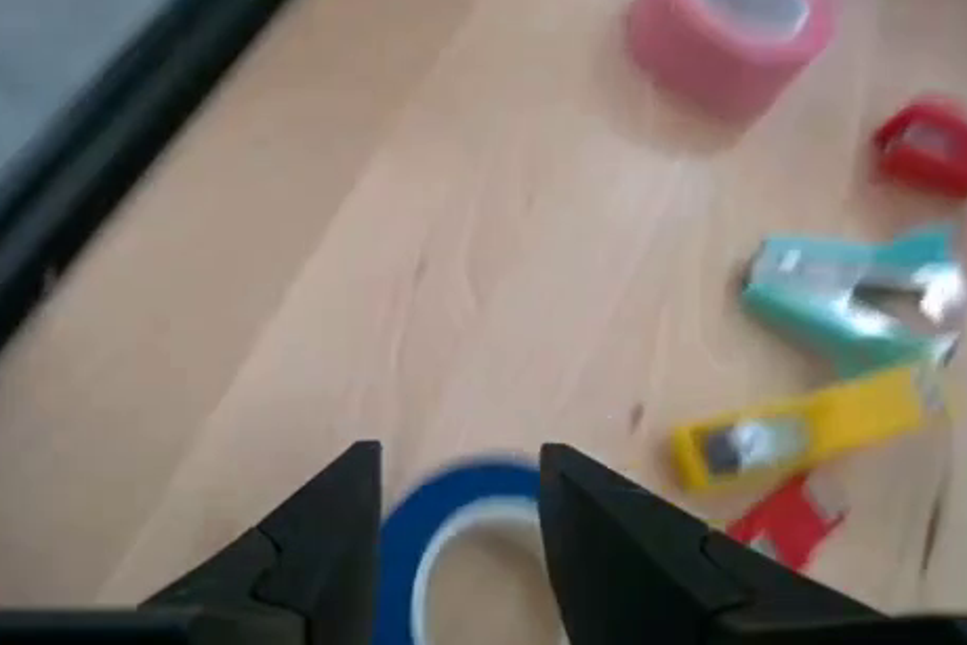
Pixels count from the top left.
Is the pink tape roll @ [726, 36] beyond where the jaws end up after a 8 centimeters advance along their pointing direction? Yep.
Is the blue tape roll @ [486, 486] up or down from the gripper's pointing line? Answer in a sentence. For pointing at the blue tape roll @ [486, 486], the required vertical shift in the end effector's frame is down.
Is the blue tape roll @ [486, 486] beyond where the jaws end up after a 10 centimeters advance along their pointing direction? Nope.
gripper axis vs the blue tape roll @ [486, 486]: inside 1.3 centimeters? Nope.
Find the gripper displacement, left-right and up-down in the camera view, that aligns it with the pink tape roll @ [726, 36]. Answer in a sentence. To line the gripper up with the pink tape roll @ [726, 36], it should move 8.8 centimeters to the right and 7.6 centimeters up.
